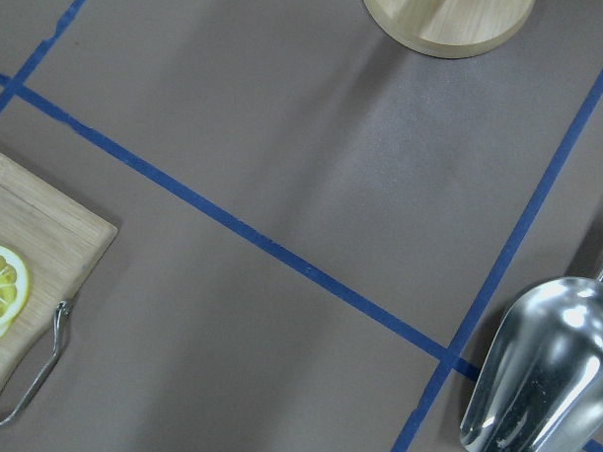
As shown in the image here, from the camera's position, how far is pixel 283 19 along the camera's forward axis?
0.375 m

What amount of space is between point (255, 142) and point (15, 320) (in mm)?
213

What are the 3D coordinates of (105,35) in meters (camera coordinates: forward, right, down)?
(0.370, -0.160, -0.156)

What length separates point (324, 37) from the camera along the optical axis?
0.373m

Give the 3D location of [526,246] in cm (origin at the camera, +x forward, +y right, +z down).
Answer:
(35.1, 17.4, 1.6)

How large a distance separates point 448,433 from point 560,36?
1.088 feet

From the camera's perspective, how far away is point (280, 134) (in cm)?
36.0

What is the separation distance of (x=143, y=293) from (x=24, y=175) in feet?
0.409

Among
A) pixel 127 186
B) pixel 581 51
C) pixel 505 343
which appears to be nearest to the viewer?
pixel 505 343

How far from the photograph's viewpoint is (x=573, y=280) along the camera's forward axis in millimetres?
311

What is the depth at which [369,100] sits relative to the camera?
366 millimetres

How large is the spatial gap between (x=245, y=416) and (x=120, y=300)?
0.125 meters

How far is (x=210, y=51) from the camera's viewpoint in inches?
14.54

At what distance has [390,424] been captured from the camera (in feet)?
1.084

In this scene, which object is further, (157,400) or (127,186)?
(127,186)

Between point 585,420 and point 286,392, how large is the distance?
0.667 feet

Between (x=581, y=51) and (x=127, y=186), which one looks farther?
(x=581, y=51)

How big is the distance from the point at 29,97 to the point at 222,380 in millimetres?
268

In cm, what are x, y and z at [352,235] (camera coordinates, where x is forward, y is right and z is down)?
(35.0, 3.9, 0.7)

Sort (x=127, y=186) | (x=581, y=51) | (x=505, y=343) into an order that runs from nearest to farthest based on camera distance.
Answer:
1. (x=505, y=343)
2. (x=127, y=186)
3. (x=581, y=51)

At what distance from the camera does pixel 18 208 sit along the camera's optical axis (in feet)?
1.091

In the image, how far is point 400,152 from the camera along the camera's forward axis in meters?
0.360

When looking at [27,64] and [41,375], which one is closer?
[41,375]
